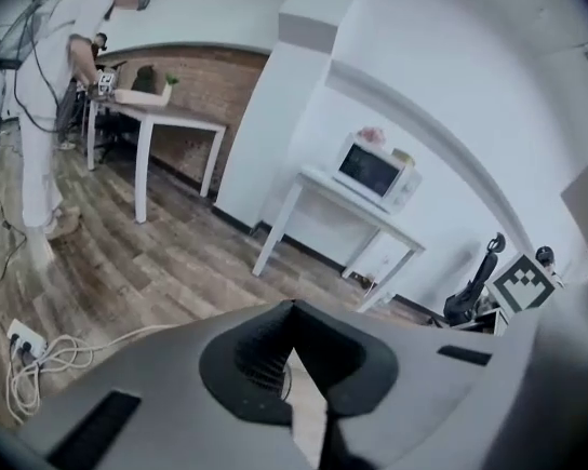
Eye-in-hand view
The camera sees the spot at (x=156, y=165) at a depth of 152.8 cm.
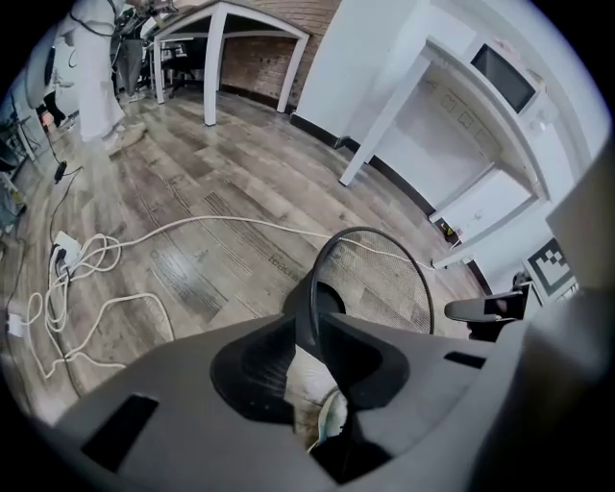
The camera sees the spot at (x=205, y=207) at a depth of 42.6 cm.
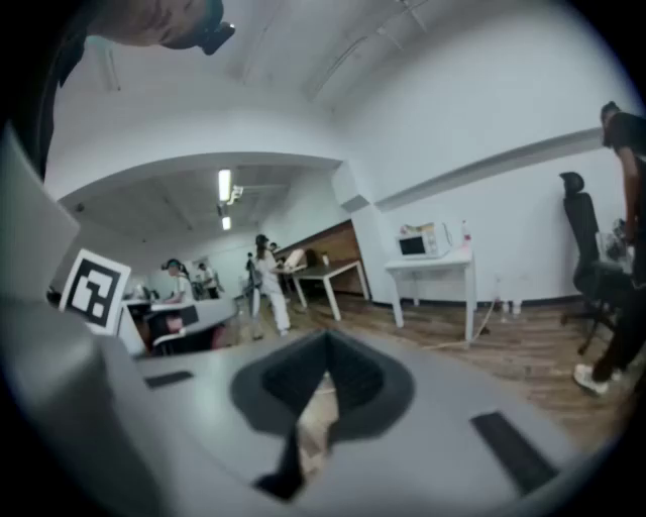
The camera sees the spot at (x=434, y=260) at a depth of 110.9 cm.
